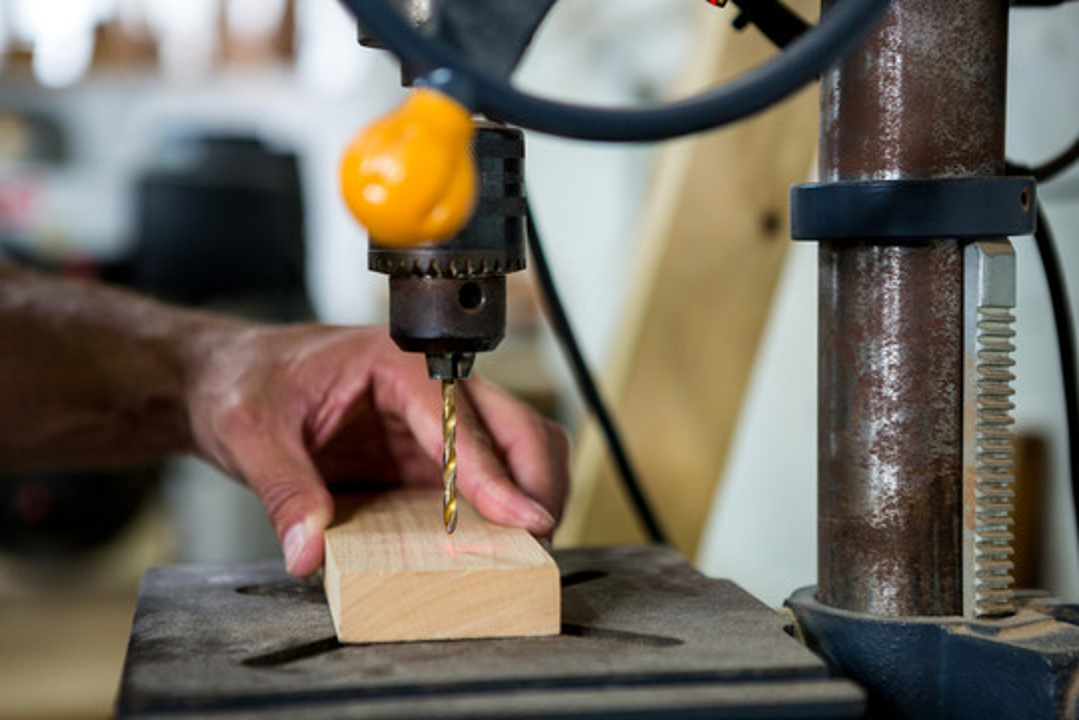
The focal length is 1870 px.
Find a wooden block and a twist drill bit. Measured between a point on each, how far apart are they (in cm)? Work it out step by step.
Wooden block: pixel (434, 573), depth ≈ 58.1 cm
Twist drill bit: pixel (448, 455), depth ≈ 62.9 cm
Gap across the image ≈ 3.4 cm
Depth gap = 62.9 - 58.1 = 4.8 cm
Distance = √(gap across the image² + depth gap²) = √(3.4² + 4.8²) = 5.9 cm
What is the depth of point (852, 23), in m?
0.51
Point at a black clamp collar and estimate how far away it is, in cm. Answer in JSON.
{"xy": [914, 209], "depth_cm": 58.1}
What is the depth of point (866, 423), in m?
0.60
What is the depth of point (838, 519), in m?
0.61
